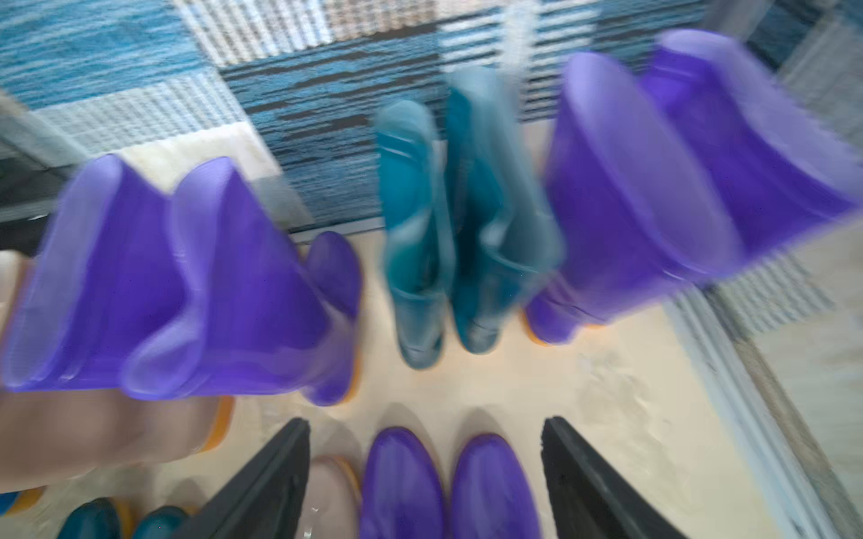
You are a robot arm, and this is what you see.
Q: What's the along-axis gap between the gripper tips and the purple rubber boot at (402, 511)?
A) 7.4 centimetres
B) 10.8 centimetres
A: B
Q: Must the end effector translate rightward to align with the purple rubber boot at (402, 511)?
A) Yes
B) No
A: B
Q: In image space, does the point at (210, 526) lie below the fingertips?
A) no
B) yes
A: B
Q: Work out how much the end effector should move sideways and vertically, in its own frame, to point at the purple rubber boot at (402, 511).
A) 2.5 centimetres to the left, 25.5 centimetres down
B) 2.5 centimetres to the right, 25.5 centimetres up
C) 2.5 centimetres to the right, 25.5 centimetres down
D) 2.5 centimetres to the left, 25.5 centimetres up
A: A
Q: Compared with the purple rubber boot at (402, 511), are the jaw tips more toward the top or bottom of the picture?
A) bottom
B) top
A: B
